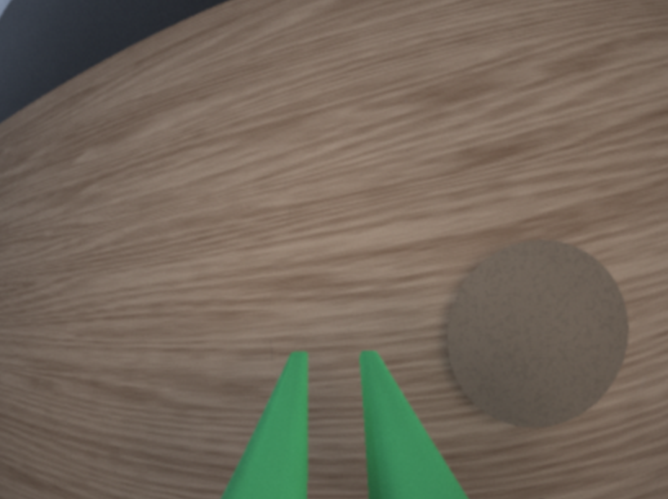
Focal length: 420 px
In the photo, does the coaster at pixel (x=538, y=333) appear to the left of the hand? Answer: no
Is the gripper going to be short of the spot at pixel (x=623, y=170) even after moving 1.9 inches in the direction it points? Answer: yes
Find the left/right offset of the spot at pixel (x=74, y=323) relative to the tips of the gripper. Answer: 7.4 inches left
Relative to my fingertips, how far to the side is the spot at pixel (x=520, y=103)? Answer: 4.5 inches right
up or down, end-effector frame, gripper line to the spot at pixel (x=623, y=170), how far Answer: 1.5 inches up
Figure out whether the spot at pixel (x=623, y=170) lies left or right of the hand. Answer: right
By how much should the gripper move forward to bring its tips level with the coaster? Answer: 0.8 inches
